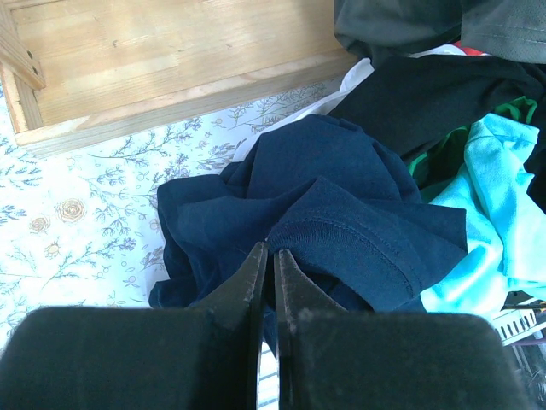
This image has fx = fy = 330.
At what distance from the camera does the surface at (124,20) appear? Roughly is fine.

about 48 cm

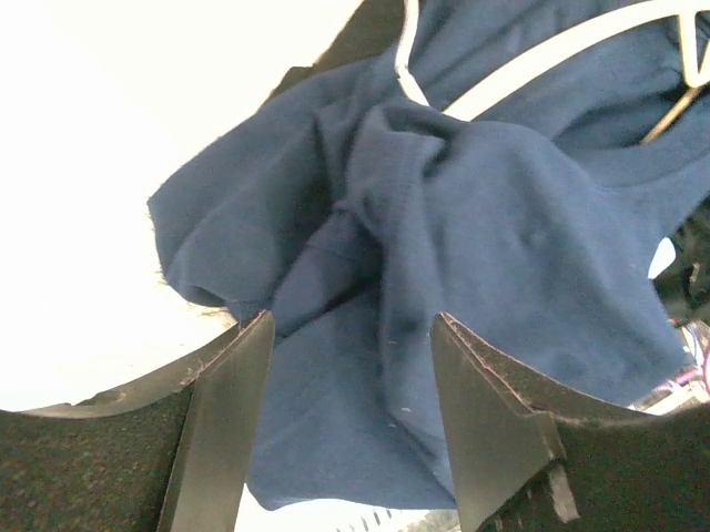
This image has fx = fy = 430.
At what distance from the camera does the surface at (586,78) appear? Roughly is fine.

about 24 cm

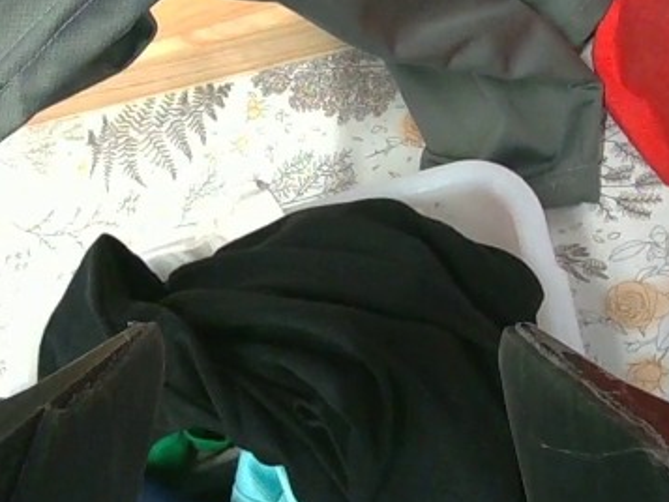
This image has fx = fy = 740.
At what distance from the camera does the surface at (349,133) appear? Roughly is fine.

about 52 cm

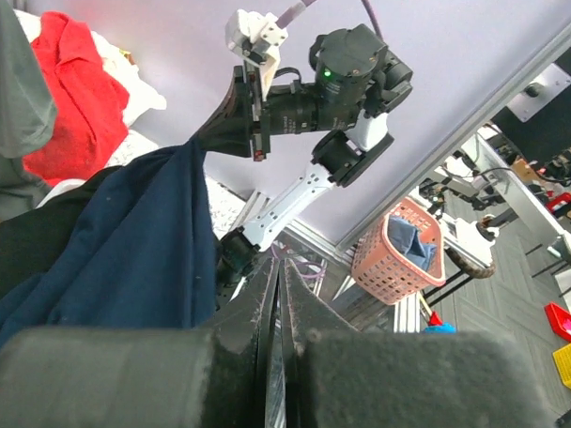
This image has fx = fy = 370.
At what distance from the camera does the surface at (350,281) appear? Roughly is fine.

about 102 cm

